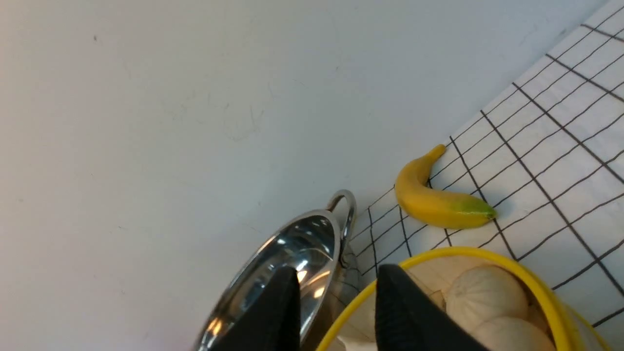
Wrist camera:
What's the distance from my viewpoint to the point at (487, 48)? (in centimetres) Round it. 53 centimeters
i need the depth for the point at (140, 123)
(in centimetres) Round it. 58 centimeters
What is the distance between the camera and the point at (278, 105)? (in centimetres) Round it. 57 centimeters
Tell me the distance from the viewpoint to the point at (517, 53). (in centimetres) Round it. 53 centimeters
